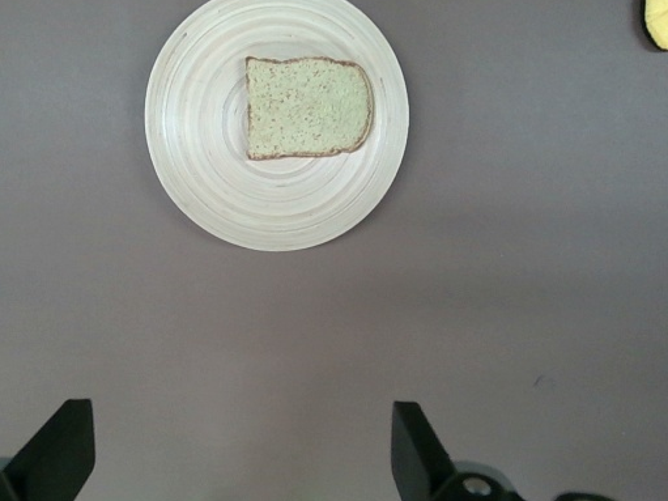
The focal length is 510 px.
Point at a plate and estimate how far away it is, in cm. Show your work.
Pixel: (284, 204)
Opposite edges: (145, 116), (408, 116)
Span in the image = 408 − 145 = 263 px
Real span ≈ 30.1 cm
Depth = focal length × real span ÷ span in the image = 510 × 30.1 ÷ 263 = 58.4 cm
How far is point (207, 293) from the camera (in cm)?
66.0
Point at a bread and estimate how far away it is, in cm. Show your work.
Pixel: (310, 103)
Opposite edges: (248, 108), (373, 106)
Span in the image = √((373 − 248)² + (108 − 106)²) = 125 px
Real span ≈ 14.3 cm
Depth = focal length × real span ÷ span in the image = 510 × 14.3 ÷ 125 = 58.3 cm
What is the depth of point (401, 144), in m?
0.577
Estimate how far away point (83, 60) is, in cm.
61.2
